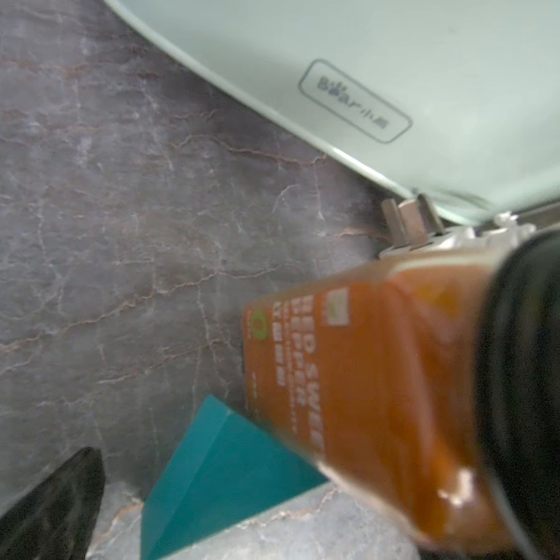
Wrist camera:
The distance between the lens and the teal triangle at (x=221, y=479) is 86 millimeters.
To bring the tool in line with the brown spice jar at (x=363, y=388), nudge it right.
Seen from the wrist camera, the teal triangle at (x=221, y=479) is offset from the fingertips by 8 millimeters left.
